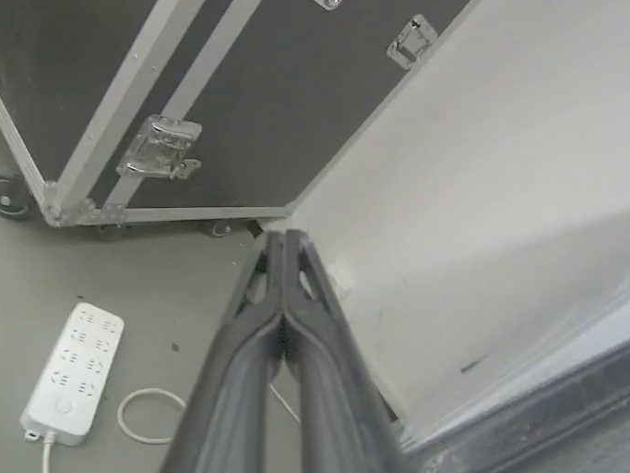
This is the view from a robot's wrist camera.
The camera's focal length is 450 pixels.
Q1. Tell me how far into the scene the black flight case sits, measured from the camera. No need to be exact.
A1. 754 mm

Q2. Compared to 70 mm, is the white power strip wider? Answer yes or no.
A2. yes

